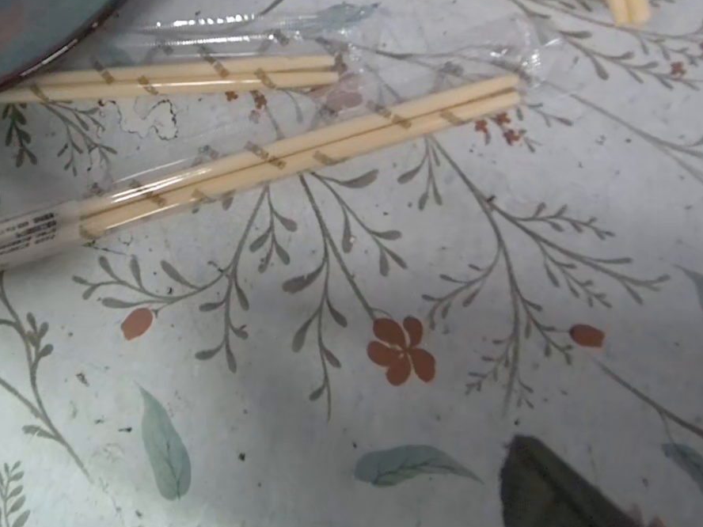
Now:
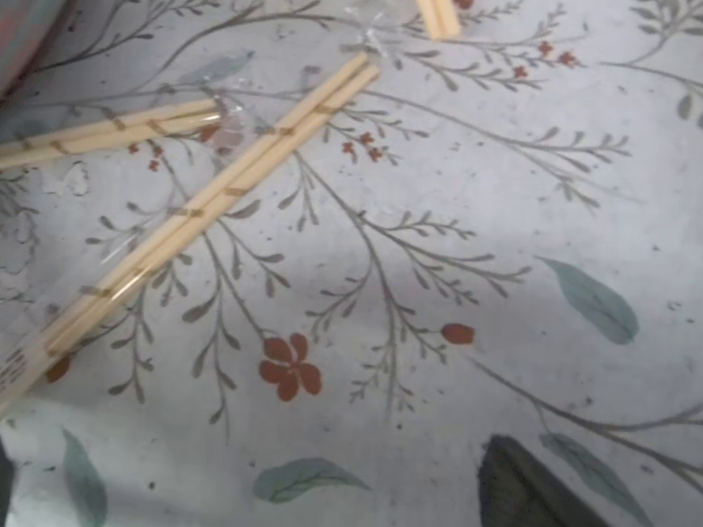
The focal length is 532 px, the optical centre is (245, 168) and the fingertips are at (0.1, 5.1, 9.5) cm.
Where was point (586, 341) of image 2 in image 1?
out of view
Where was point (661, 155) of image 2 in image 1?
out of view
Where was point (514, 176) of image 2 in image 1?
[660, 180]
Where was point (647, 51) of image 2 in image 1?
out of view
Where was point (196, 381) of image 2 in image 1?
[296, 354]
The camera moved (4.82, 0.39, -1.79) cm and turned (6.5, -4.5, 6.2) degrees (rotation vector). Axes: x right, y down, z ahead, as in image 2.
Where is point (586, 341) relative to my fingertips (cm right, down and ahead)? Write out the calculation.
Same point in image 1: out of view, so can't triangulate
Depth by eye ≈ 13.9 cm
Right of the camera ≈ 8.9 cm
Down from the camera ≈ 4.2 cm
From the fingertips = (right, down, depth) - fingertips = (8.9, 4.2, 13.9) - (0.1, 5.1, 9.5) = (8.8, -0.9, 4.4) cm
Is that point where the fingertips would close? no
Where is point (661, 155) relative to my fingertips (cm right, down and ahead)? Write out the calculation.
Same point in image 1: out of view, so can't triangulate
Depth by eye ≈ 14.5 cm
Right of the camera = (x - centre x) · depth / focal length = (661 - 245) · 14.5 / 532 = 11.3 cm
Down from the camera = (y - centre y) · depth / focal length = (155 - 168) · 14.5 / 532 = -0.4 cm
From the fingertips = (right, down, depth) - fingertips = (11.3, -0.4, 14.5) - (0.1, 5.1, 9.5) = (11.2, -5.5, 5.0) cm
Is that point where the fingertips would close? no
